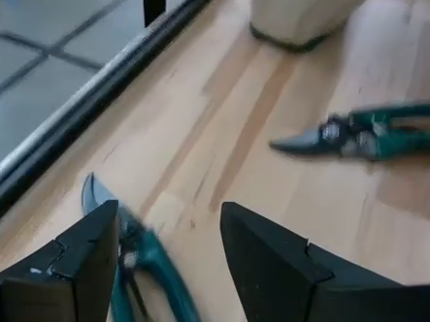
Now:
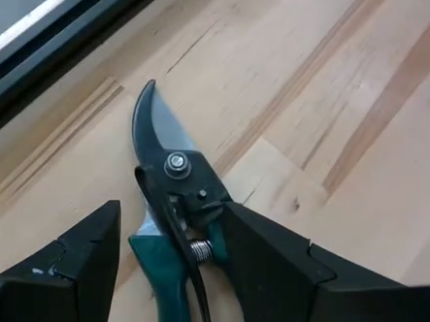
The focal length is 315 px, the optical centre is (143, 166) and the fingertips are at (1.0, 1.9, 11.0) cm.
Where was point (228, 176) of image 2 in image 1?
[147, 217]
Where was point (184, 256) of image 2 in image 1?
[120, 267]
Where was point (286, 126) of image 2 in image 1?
[178, 181]
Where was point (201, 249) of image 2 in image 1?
[131, 259]
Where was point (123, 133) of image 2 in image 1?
[77, 203]
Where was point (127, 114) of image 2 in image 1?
[79, 192]
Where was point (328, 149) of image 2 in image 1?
[207, 188]
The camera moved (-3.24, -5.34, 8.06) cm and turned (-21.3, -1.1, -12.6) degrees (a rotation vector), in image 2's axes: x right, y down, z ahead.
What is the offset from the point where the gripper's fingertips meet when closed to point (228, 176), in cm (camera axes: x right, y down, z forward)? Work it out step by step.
Match in image 1: (147, 217)
Lens distortion: small
With the camera's turn undone = (147, 217) rotated by (21.3, 1.1, 12.6) degrees = (155, 100)
Disparity in y = 100 - 176 = -76 px
Pixels from centre = 100 - 166 = -66 px
Depth = (focal length * move down - pixels from centre * move ahead) / disparity = (315 * (-5.34) - (-66) * 8.06) / (-76) = (-1682.1 - (-531.96)) / (-76) = -1150.14 / (-76) = 15.1 cm
Right of the camera = (x - centre x) * depth / focal length = (228 - 143) * 15.1 / 315 = 4.1 cm
Down from the camera = (y - centre y) * depth / focal length = (176 - 166) * 15.1 / 315 = 0.5 cm
Offset = (right, down, depth) - fingertips = (4.1, 0.5, 15.1) - (1.0, 1.9, 11.0) = (3.1, -1.4, 4.1) cm
Between the fingers? no
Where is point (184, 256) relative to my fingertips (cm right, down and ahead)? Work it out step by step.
Match in image 1: (120, 267)
Lens distortion: small
With the camera's turn undone = (120, 267) rotated by (21.3, 1.1, 12.6) degrees = (119, 141)
Disparity in y = 141 - 256 = -115 px
Pixels from centre = 141 - 166 = -25 px
Depth = (focal length * move down - pixels from centre * move ahead) / disparity = (315 * (-5.34) - (-25) * 8.06) / (-115) = (-1682.1 - (-201.5)) / (-115) = -1480.6 / (-115) = 12.9 cm
Right of the camera = (x - centre x) * depth / focal length = (184 - 143) * 12.9 / 315 = 1.7 cm
Down from the camera = (y - centre y) * depth / focal length = (256 - 166) * 12.9 / 315 = 3.7 cm
Offset = (right, down, depth) - fingertips = (1.7, 3.7, 12.9) - (1.0, 1.9, 11.0) = (0.7, 1.8, 1.9) cm
Between the fingers? no
